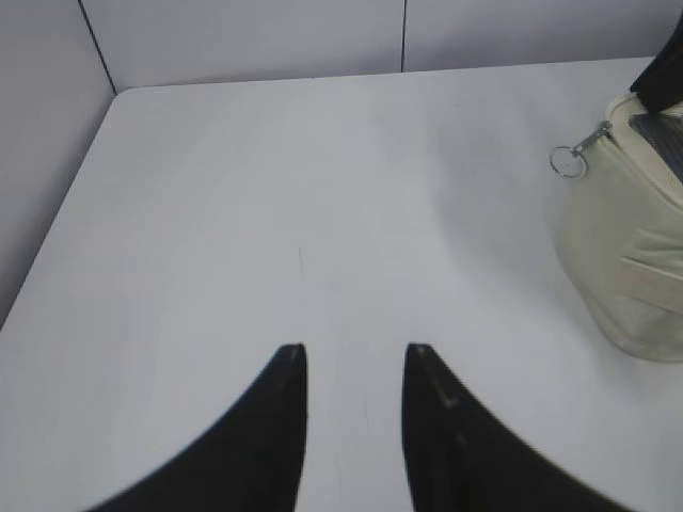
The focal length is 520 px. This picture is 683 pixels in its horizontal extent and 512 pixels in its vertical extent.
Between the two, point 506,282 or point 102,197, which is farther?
point 102,197

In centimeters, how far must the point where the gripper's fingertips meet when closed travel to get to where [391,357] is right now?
28.6

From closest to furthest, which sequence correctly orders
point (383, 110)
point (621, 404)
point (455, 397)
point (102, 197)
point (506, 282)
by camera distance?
point (455, 397), point (621, 404), point (506, 282), point (102, 197), point (383, 110)

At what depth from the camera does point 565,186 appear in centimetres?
52.5

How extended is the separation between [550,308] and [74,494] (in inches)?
14.40

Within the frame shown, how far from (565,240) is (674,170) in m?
0.126

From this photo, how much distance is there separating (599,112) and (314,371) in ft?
1.491

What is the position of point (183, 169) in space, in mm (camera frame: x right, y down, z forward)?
(-170, -75, 564)

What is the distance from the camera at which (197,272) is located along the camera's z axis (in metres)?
0.462

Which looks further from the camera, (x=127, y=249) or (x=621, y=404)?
(x=127, y=249)

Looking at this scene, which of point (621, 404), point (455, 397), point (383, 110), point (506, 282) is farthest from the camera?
point (383, 110)

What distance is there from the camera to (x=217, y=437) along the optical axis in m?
0.079

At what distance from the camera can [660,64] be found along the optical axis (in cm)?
37.2

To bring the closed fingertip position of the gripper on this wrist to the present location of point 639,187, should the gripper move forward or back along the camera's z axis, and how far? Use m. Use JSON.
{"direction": "forward", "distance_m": 0.216}

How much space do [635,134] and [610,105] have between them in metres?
0.035

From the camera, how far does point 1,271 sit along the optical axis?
46.2 cm

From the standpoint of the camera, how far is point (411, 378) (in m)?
0.103

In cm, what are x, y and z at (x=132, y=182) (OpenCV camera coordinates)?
(-21.8, -5.8, 55.1)

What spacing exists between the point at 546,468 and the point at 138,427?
0.355 m

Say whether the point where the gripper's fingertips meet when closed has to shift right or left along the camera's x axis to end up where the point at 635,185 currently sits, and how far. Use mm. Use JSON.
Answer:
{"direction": "right", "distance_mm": 185}

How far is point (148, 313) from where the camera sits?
0.434m

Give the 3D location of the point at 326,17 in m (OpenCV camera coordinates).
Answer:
(-0.020, -0.280, 0.667)

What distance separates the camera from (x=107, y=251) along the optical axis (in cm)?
48.4

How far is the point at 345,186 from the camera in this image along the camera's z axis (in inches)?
21.08

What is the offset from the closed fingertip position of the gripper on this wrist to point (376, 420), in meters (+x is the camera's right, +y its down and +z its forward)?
(0.021, 0.091, 0.245)

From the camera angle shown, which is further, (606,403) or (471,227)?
(471,227)

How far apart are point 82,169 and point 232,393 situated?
1.091ft
